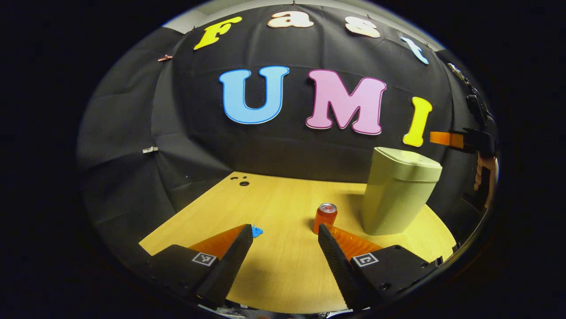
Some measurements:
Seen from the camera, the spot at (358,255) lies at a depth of 76mm.
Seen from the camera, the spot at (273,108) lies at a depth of 576mm.
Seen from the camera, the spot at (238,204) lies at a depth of 529mm.
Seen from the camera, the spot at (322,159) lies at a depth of 661mm.
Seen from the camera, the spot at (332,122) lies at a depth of 564mm.
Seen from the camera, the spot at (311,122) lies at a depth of 580mm.
